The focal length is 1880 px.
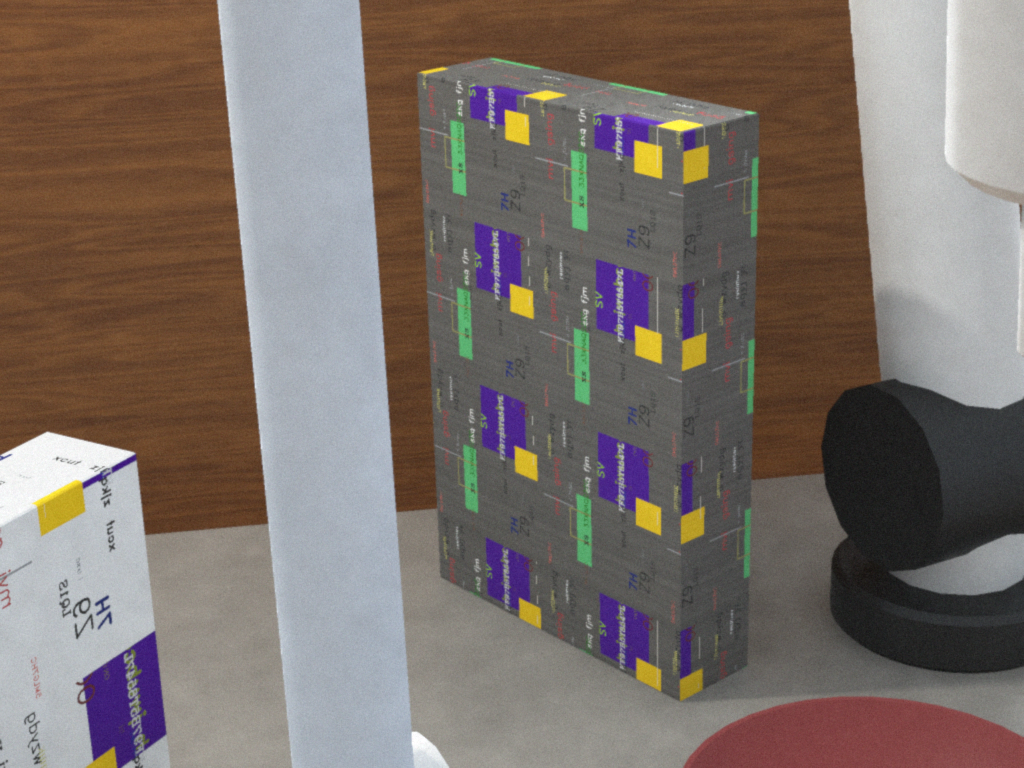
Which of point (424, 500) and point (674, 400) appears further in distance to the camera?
point (424, 500)

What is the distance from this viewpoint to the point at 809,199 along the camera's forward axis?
1.278 metres

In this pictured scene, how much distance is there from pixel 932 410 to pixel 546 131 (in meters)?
0.251

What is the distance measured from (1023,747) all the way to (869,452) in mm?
196

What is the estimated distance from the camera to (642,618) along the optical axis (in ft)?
3.303

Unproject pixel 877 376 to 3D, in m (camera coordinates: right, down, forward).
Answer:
(0.260, -0.005, 1.334)

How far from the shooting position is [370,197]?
60.3cm

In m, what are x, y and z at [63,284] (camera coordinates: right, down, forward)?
(-0.291, -0.065, 1.219)

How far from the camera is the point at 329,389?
1.986 ft

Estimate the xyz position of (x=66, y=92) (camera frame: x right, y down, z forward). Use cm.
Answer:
(-27.9, -18.3, 117.5)

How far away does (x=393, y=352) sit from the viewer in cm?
127.1

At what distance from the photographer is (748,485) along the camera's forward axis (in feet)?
3.255

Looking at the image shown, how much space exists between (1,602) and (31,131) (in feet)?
1.510

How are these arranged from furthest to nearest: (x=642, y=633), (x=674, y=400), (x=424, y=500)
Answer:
(x=424, y=500) > (x=642, y=633) > (x=674, y=400)

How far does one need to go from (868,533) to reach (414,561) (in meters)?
0.288

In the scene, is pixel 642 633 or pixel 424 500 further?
pixel 424 500

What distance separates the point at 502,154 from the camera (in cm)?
99.3

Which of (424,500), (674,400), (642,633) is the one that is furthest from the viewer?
(424,500)

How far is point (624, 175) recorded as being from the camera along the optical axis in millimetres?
926

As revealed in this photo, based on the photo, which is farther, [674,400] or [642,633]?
[642,633]

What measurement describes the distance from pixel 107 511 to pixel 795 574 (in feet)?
1.495

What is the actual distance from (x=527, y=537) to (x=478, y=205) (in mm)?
192

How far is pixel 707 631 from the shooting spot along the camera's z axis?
1.001 m
